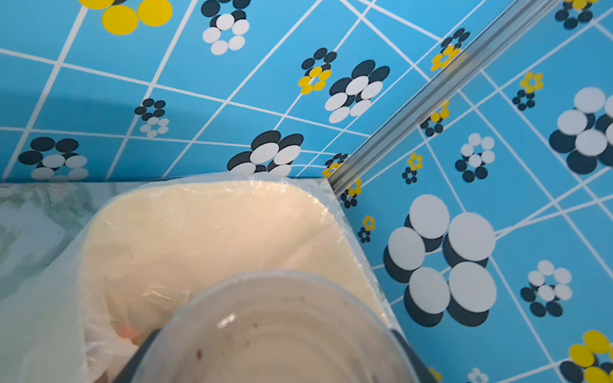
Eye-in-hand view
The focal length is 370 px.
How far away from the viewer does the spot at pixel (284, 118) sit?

59.5 cm

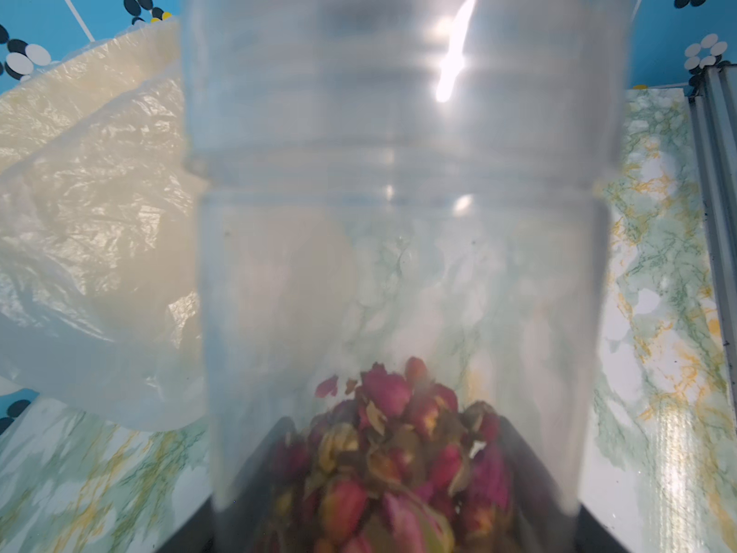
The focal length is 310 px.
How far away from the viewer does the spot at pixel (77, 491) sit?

34.5 cm

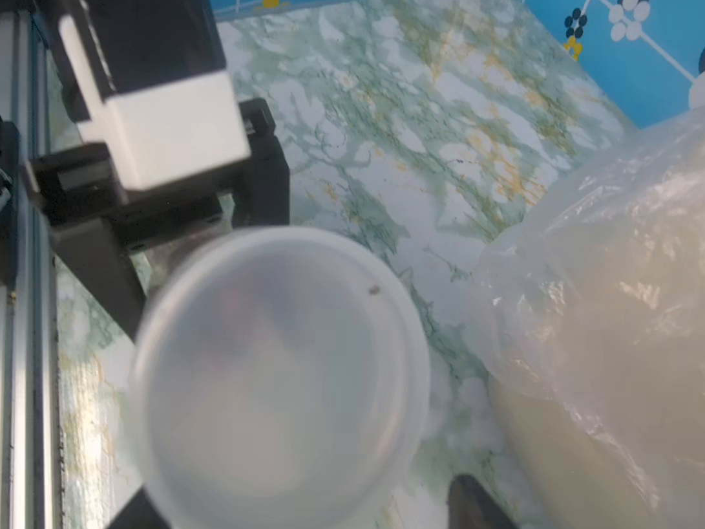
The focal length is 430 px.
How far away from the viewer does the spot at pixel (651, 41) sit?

56.9 cm

